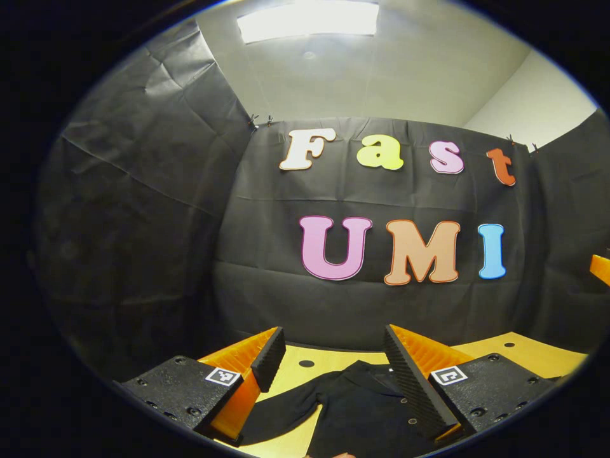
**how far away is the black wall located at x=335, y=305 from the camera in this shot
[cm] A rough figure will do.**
around 73cm

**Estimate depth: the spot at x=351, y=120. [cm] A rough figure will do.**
around 99cm

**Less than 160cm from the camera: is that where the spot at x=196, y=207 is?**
yep

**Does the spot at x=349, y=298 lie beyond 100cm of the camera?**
nope

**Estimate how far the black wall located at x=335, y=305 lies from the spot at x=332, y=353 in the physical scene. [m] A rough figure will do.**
around 0.22m

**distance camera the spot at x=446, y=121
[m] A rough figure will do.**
around 1.78m

